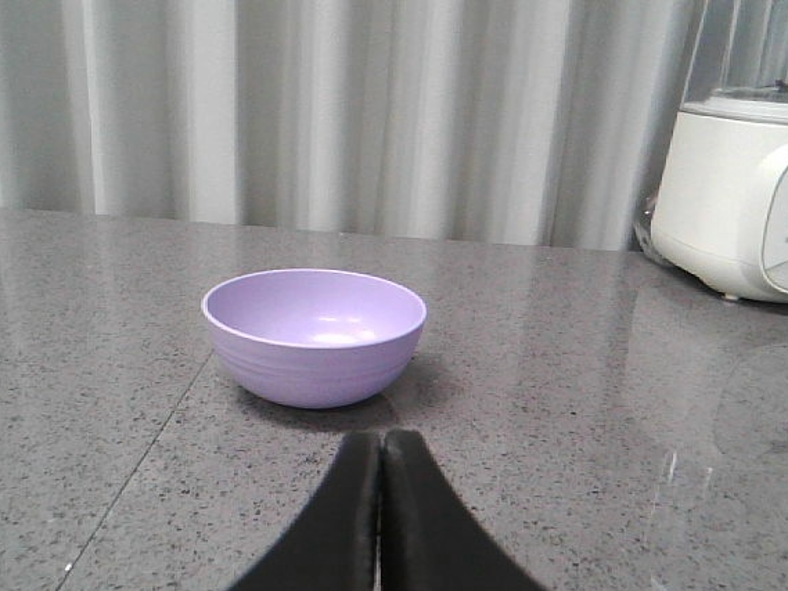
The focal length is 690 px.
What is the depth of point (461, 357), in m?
0.500
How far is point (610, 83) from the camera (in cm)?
80.3
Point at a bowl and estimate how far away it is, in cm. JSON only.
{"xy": [364, 328], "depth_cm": 46.7}
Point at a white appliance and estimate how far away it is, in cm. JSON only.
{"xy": [740, 215], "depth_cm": 61.9}
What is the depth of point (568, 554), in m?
0.306
